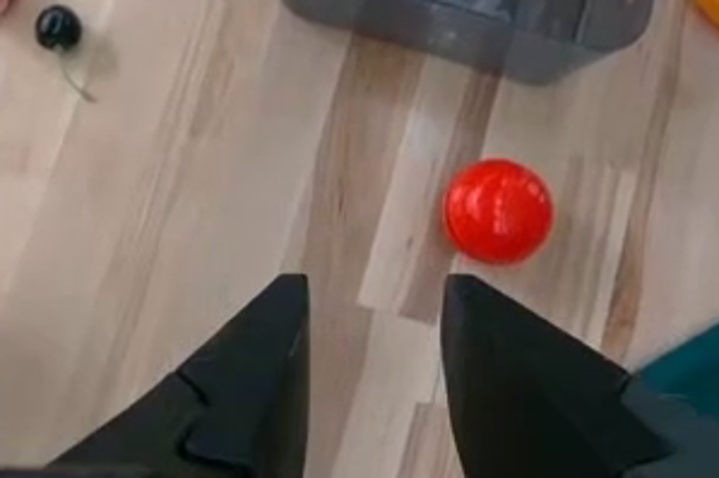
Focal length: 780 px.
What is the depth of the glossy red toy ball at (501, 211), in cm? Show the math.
True size ≈ 5.4 cm
Endpoints: (443, 211), (551, 211)
Size in pixels = 551 − 443 = 108 px
Distance from the camera = focal length × true size ÷ size in pixels = 780 × 5.4 ÷ 108 = 39.0 cm
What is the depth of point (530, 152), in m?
0.437
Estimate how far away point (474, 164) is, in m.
0.411
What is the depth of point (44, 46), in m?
0.428
